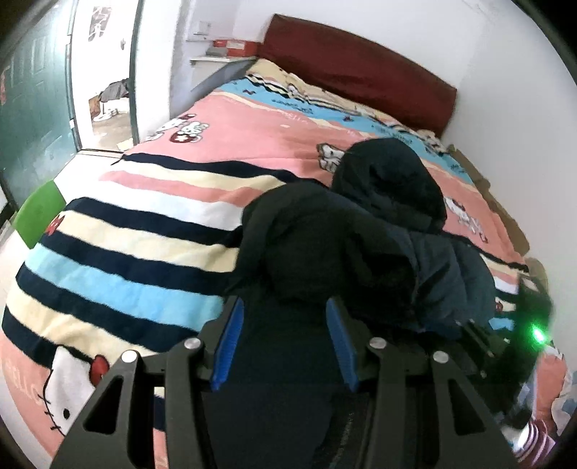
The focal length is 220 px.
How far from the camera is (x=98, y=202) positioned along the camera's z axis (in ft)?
0.940

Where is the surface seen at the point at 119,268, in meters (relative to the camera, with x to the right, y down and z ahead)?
(-0.224, 0.035, 0.234)

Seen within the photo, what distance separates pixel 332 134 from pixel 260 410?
81.5 cm

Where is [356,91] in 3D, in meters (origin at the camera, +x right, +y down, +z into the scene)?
(0.466, -1.006, 1.167)

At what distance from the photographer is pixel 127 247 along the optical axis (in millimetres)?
257

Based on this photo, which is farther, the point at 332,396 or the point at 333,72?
the point at 333,72

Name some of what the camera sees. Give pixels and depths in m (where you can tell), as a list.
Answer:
- blanket (119, 231): 0.269 m
- dark red headboard (361, 69): 1.049 m
- big bed (202, 119): 0.570 m
- white wall (505, 90)

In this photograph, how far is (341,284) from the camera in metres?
0.216

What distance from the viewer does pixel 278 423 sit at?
14.3cm

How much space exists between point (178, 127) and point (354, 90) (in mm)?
1215

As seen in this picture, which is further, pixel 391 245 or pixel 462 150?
pixel 462 150

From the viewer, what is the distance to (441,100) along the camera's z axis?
1.060 metres

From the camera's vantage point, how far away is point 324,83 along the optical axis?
1.159m

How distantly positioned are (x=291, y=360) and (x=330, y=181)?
1.339 ft

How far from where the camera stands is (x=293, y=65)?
3.586ft

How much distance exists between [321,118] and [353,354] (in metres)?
0.955

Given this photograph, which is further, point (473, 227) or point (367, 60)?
point (367, 60)

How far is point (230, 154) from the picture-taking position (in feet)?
1.501
